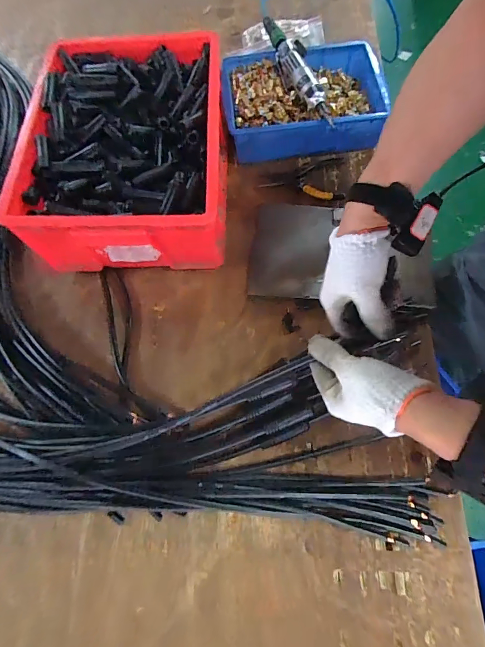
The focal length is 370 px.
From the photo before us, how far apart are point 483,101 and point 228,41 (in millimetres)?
734

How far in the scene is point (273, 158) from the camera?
2.292 feet

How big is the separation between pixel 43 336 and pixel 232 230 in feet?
1.16

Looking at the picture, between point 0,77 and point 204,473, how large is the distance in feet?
3.09

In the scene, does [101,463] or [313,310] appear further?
[313,310]

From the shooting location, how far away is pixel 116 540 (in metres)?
0.52

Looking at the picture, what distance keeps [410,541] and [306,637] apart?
0.17 metres

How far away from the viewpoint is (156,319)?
610 millimetres

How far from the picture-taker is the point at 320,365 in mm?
429

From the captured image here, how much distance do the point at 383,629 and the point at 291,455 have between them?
22.0 cm

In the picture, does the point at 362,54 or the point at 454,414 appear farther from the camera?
the point at 362,54

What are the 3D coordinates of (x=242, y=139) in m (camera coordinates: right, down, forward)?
(0.002, -0.332, 0.652)

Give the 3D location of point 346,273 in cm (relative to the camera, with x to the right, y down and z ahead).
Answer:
(11.7, -5.6, 40.0)

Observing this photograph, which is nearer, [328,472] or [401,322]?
[328,472]

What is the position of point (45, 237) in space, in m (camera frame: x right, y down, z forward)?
(-0.275, -0.123, 0.539)

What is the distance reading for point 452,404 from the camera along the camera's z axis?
33.7 centimetres

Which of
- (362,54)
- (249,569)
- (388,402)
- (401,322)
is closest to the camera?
(388,402)

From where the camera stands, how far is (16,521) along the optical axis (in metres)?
0.54

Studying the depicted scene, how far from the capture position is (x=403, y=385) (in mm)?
356

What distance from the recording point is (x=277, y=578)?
47.4 cm

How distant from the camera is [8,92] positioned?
83.4cm

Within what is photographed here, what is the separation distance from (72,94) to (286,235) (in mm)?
421

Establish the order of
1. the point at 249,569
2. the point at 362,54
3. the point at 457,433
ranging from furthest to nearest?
the point at 362,54 > the point at 249,569 > the point at 457,433
